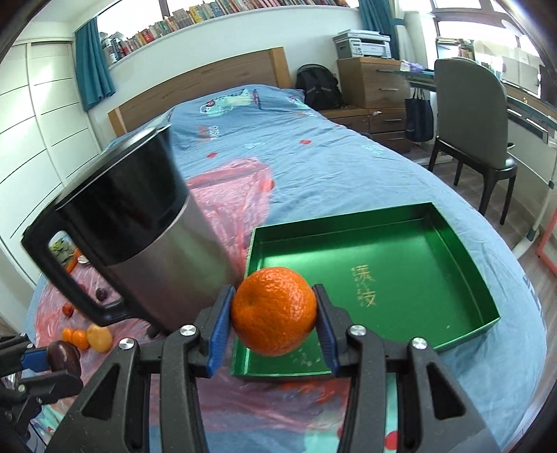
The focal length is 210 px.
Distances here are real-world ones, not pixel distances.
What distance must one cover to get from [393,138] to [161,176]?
184.8 centimetres

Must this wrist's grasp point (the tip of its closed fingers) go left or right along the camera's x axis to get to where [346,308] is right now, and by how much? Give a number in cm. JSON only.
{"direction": "right", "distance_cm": 8.6}

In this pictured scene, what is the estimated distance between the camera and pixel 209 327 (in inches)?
3.15

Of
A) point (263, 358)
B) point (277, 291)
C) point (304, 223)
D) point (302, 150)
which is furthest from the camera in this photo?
point (302, 150)

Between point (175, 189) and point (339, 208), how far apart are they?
27.9cm

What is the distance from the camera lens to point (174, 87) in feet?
4.194

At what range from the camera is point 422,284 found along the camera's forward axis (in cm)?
22.0

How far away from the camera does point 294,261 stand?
0.996 ft

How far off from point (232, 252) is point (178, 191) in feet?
0.558

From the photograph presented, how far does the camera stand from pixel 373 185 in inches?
15.42

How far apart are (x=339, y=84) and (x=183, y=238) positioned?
1.955 meters

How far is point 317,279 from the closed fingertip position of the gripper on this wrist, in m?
0.156

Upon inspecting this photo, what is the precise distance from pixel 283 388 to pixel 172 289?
5.85 inches

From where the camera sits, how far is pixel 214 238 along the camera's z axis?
245mm

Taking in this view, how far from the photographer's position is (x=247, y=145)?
774 mm

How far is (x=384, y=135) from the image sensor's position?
1.423 metres

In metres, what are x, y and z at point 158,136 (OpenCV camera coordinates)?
(-0.097, -0.083, 0.150)

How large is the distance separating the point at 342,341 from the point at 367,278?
0.206m

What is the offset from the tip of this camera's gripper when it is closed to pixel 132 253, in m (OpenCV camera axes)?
(-0.118, -0.021, 0.022)

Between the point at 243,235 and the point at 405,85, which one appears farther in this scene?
the point at 405,85

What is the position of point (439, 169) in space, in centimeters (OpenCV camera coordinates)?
(133.0, -51.3, 126.2)

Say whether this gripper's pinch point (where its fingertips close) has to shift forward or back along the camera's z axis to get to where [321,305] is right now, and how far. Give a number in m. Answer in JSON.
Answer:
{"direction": "back", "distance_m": 0.034}

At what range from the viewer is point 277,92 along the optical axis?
1.195 m

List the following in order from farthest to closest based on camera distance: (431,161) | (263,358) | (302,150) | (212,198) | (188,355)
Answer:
(431,161), (302,150), (212,198), (263,358), (188,355)

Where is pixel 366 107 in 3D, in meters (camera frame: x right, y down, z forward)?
(0.707, -0.949, 1.292)

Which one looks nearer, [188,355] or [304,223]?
[188,355]

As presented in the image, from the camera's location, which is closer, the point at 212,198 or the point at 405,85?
the point at 212,198
